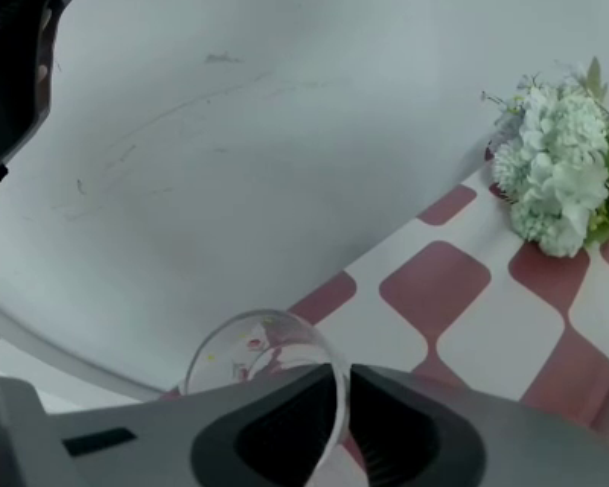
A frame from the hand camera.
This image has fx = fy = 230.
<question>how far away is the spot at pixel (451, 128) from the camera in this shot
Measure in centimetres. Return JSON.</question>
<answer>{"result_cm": 39.7}</answer>
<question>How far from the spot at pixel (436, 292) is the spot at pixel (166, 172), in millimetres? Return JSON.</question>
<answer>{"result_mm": 345}</answer>
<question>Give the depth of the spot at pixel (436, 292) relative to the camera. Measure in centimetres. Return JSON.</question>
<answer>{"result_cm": 15.7}</answer>
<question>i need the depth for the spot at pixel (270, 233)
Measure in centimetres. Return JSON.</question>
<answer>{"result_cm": 39.4}</answer>
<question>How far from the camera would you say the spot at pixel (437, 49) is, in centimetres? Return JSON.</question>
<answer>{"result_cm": 31.7}</answer>
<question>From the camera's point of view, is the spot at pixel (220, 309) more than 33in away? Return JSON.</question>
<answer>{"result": false}</answer>
